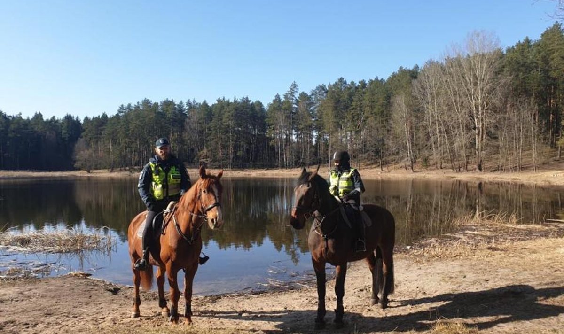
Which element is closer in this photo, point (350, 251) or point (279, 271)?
point (350, 251)

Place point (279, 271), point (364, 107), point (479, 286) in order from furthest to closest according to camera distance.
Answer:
point (364, 107) > point (279, 271) > point (479, 286)

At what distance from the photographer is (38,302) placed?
8.37 m

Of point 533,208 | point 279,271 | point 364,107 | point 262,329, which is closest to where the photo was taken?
point 262,329

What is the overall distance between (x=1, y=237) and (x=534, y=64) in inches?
2621

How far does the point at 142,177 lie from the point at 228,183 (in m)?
45.1

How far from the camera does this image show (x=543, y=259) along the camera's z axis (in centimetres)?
936

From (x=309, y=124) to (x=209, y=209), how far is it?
7125 centimetres

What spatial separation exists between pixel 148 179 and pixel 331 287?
523 cm

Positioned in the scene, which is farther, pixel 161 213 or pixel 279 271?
pixel 279 271

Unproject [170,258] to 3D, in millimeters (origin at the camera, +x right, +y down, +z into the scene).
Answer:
(-1843, 1519, 6168)

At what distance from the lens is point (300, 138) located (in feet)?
260

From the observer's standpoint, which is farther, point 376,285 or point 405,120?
point 405,120

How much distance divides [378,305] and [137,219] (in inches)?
200

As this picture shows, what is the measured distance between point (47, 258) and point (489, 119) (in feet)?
159

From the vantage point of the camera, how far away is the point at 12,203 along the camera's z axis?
30.1 m

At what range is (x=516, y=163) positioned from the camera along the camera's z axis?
47.2 metres

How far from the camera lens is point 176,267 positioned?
6.17 meters

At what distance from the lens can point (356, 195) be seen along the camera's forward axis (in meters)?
6.92

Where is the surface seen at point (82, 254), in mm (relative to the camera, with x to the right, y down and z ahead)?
(-8075, 3549, 15023)

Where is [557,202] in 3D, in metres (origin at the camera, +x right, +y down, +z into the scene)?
(17.78, 2.30, 24.00)

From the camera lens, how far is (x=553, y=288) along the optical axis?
6.98m

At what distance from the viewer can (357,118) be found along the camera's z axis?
6900 cm
